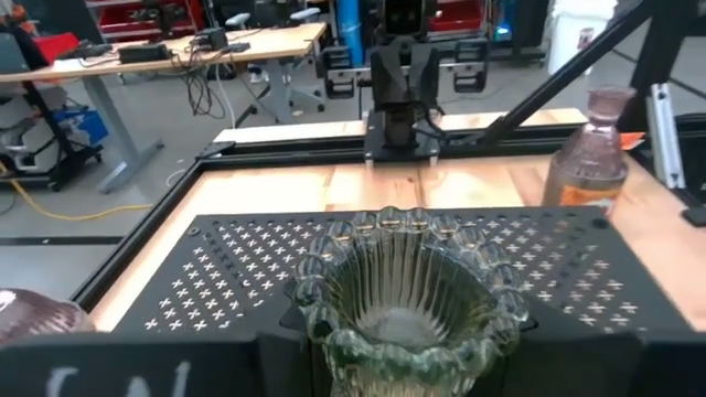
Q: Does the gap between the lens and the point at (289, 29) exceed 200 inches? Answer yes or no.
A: no
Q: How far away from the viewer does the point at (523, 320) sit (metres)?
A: 0.062 metres
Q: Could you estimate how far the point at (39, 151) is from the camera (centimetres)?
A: 231.8 centimetres
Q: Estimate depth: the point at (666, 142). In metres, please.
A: 0.495 metres
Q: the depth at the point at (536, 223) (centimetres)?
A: 25.1 centimetres
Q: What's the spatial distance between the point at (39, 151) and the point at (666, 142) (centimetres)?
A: 311.6 centimetres
